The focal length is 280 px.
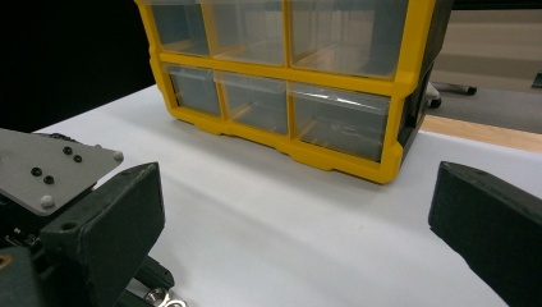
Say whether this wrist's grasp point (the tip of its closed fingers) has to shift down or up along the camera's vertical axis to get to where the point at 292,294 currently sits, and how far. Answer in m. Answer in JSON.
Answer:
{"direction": "down", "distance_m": 0.102}

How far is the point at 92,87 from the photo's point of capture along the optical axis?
3.479 ft

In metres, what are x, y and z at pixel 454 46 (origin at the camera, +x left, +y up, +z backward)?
(-0.742, 0.432, -1.106)

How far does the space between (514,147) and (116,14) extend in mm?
1249

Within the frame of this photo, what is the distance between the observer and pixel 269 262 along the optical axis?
0.243m

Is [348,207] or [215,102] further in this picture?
[215,102]

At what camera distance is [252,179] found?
0.341 metres

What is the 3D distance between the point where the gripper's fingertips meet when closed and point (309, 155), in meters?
0.234

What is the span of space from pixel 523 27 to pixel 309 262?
49.69 inches

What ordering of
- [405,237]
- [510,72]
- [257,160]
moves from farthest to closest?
[510,72]
[257,160]
[405,237]

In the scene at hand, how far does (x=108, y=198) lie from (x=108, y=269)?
1.6cm

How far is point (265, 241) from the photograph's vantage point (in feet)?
0.860

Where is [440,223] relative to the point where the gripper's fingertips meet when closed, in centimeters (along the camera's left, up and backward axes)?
(-4.5, -1.4, 2.5)

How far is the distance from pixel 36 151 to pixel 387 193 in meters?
0.302

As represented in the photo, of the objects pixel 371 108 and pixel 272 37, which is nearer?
pixel 371 108

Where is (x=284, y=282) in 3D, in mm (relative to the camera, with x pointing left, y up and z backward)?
(-12, -105, -226)

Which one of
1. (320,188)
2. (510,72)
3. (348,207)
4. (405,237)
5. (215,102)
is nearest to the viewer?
(405,237)

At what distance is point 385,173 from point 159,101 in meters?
0.479

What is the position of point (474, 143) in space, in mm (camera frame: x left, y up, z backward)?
(-270, 14, -362)

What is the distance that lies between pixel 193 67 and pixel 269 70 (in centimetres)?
14.0

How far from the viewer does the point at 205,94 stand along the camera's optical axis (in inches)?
16.89

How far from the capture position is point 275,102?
354mm

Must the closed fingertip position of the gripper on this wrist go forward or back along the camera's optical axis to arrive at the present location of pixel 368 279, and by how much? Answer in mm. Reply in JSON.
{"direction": "forward", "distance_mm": 109}

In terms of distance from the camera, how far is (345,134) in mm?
317

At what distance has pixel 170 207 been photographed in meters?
0.311

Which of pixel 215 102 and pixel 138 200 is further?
pixel 215 102

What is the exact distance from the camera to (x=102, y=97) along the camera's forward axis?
43.19 inches
